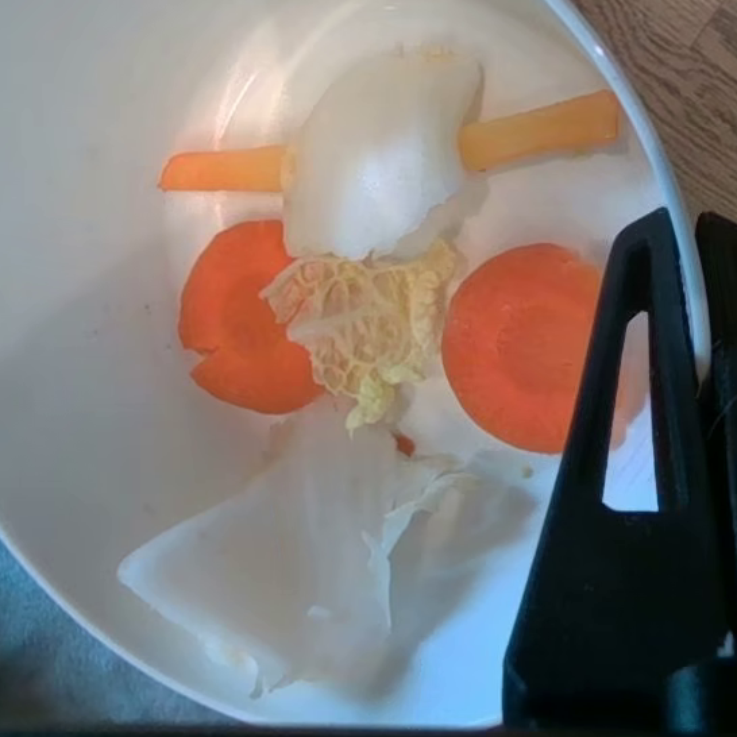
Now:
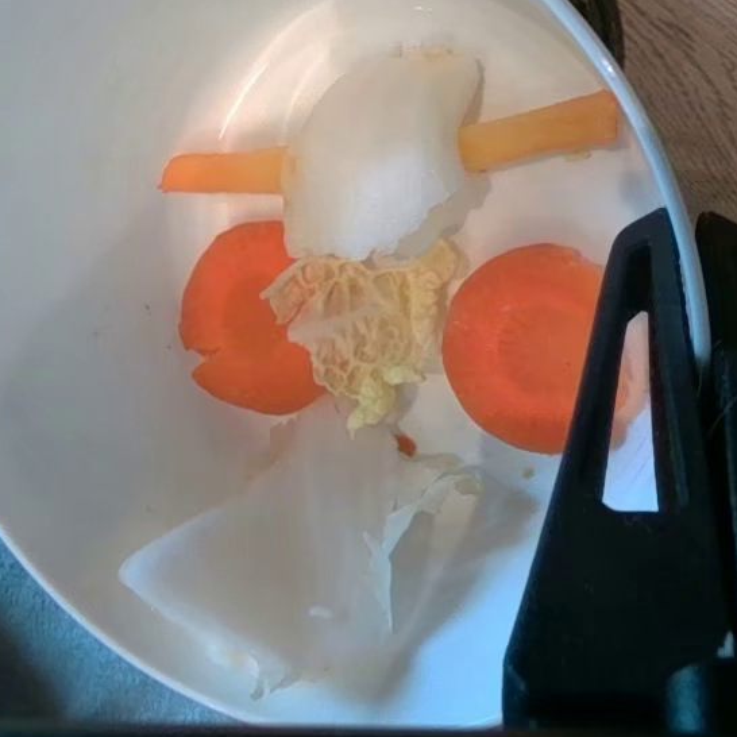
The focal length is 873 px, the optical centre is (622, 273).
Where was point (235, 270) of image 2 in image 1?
moved
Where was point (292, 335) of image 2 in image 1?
moved
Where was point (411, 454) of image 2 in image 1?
moved
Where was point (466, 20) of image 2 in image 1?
moved
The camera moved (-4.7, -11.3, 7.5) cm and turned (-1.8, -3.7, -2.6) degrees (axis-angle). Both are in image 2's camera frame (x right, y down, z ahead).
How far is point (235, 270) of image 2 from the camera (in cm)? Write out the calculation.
Match in image 1: it moved, so can't triangulate
Estimated depth: about 14.9 cm
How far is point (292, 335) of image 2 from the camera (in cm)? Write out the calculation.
Match in image 1: it moved, so can't triangulate
Estimated depth: about 14.6 cm
